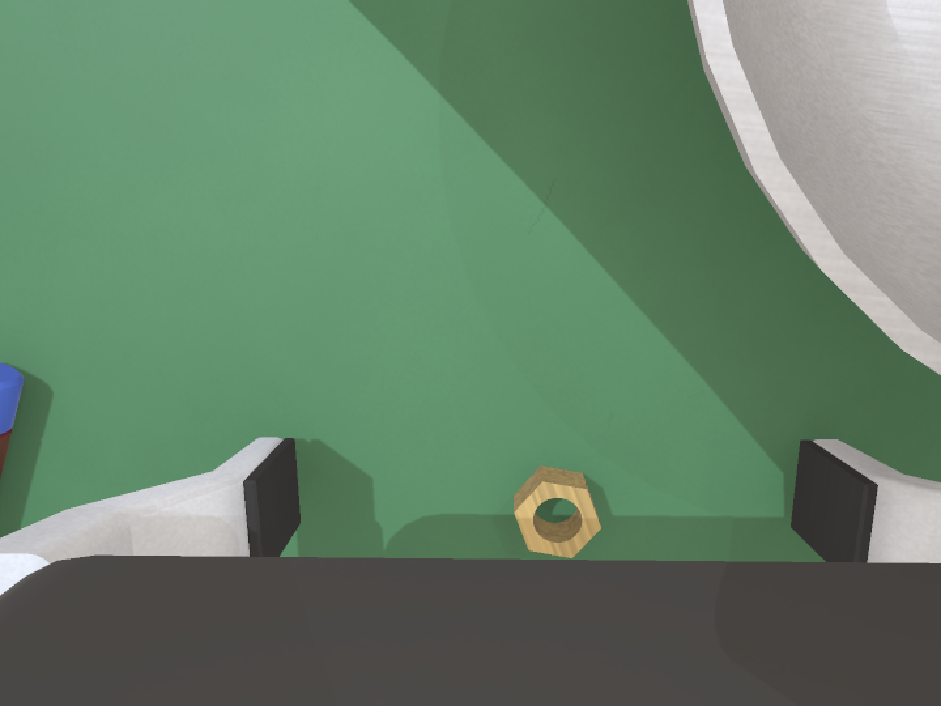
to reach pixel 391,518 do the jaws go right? no
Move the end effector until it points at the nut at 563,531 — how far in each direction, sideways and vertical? right: 5 millimetres, then down: 11 millimetres
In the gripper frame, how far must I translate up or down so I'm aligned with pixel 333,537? down: 17 millimetres
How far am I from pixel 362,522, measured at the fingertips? approximately 43 millimetres
